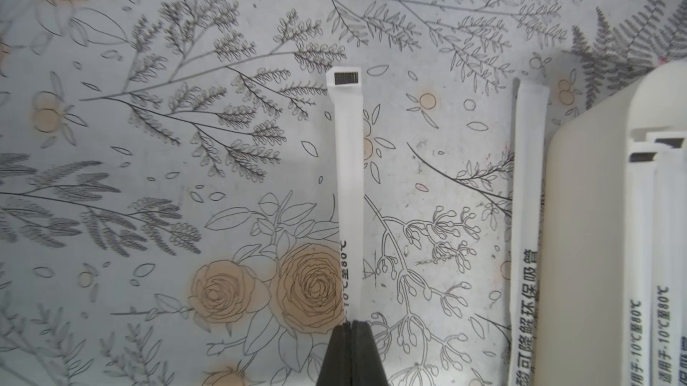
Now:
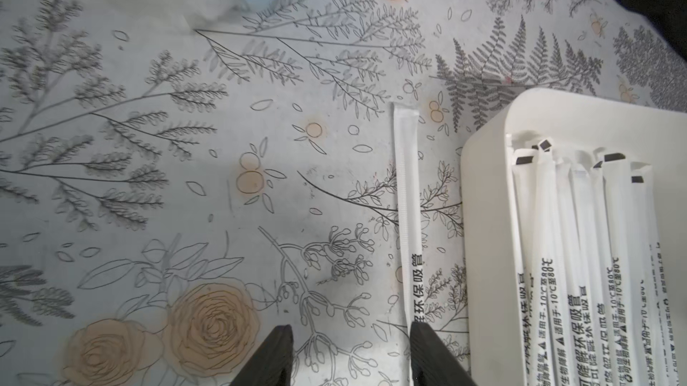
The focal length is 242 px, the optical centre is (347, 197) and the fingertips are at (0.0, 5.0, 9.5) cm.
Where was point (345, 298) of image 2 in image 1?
[444, 284]
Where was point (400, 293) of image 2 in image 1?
[505, 290]
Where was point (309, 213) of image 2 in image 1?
[414, 188]
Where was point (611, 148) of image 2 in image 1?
out of view
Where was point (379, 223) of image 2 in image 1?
[487, 209]
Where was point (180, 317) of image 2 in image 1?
[286, 271]
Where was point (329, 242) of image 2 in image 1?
[433, 222]
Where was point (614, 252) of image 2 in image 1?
out of view
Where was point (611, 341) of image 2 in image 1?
out of view
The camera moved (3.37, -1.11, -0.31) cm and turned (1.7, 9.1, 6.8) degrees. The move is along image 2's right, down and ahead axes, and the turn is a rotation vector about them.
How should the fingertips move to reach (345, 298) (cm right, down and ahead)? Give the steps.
In image 1: (444, 284)
Lens distortion: small
Without the rotation = (444, 284) rotated by (-1.7, -9.1, -6.8) degrees = (412, 278)
Parallax in x = 412 - 345 = 67 px
Pixels from centre = 412 - 347 = 65 px
Depth = (focal length · move right - pixels from centre · move ahead) / parallax = (242 · 3.37 - 65 · (-0.31)) / 67 = (815.54 - (-20.15)) / 67 = 835.69 / 67 = 12.5 cm
Right of the camera ≈ -0.1 cm
Down from the camera ≈ 4.9 cm
From the fingertips = (right, down, depth) - fingertips = (-0.1, 4.9, 12.5) - (0.0, 5.0, 9.5) = (-0.1, -0.1, 3.0) cm
If I closed now, would that point be between the fingertips? no
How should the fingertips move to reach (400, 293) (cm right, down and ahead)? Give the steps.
In image 1: (505, 290)
Lens distortion: small
Without the rotation = (505, 290) rotated by (-1.7, -9.1, -6.8) degrees = (465, 274)
Parallax in x = 465 - 400 = 65 px
Pixels from centre = 465 - 347 = 118 px
Depth = (focal length · move right - pixels from centre · move ahead) / parallax = (242 · 3.37 - 118 · (-0.31)) / 65 = (815.54 - (-36.58)) / 65 = 852.12 / 65 = 13.1 cm
Right of the camera ≈ 2.9 cm
Down from the camera ≈ 4.9 cm
From the fingertips = (right, down, depth) - fingertips = (2.9, 4.9, 13.1) - (0.0, 5.0, 9.5) = (2.9, -0.1, 3.6) cm
If I closed now, would that point be between the fingertips? no
